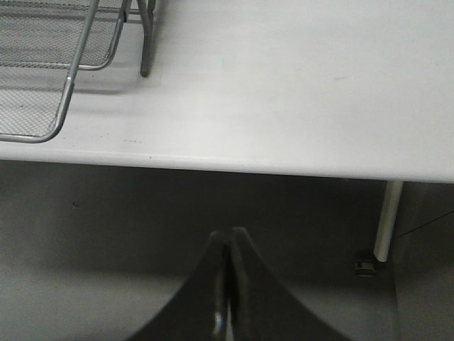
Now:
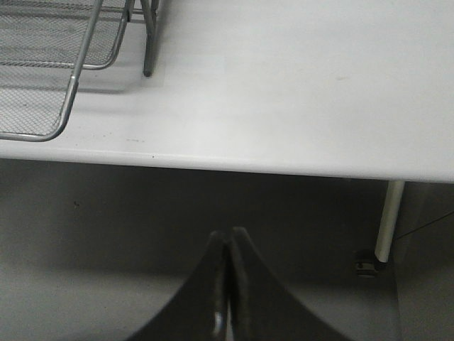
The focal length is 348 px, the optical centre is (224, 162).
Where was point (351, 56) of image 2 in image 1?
[349, 56]
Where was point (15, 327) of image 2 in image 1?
[14, 328]
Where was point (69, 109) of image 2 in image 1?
[66, 110]
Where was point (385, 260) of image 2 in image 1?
[384, 259]
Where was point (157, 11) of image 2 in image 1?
[154, 12]
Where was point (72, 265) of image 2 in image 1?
[70, 265]
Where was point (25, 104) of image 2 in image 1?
[21, 105]
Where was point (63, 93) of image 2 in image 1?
[59, 94]
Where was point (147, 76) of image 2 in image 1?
[145, 76]
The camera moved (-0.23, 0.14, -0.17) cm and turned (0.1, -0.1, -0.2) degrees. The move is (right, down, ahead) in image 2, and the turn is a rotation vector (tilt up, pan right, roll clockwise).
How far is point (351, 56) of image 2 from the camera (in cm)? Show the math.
In image 1: (349, 56)
Lens distortion: small
Without the rotation = (349, 56) rotated by (-0.1, 0.1, 0.2) degrees = (350, 57)
Disparity in x = 350 - 351 = -1 px, too small to triangulate
Estimated depth: about 45.3 cm
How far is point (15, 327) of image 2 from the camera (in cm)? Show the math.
In image 1: (14, 328)
Lens distortion: small
Without the rotation = (14, 328) rotated by (-0.1, 0.1, 0.2) degrees = (14, 328)
Disparity in x = 14 - 15 = -1 px, too small to triangulate
Estimated depth: about 99.8 cm
